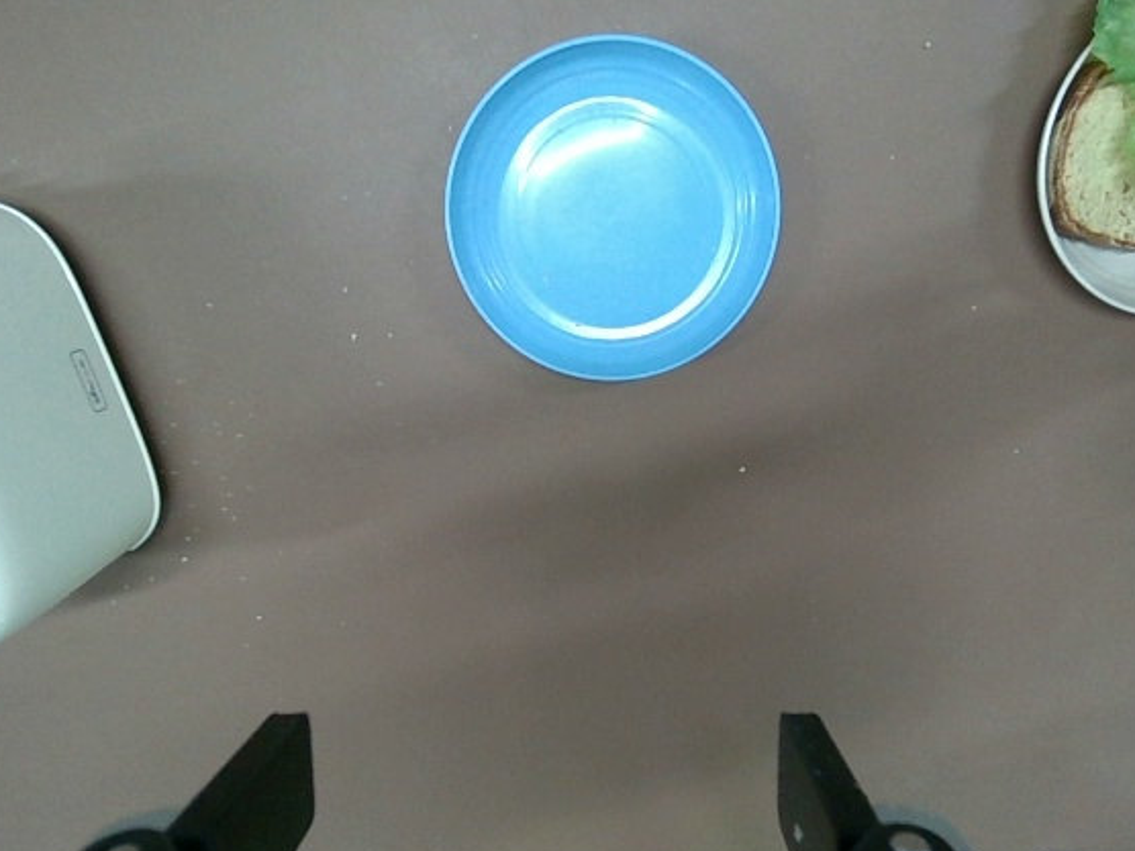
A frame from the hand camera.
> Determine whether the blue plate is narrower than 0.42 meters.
Yes.
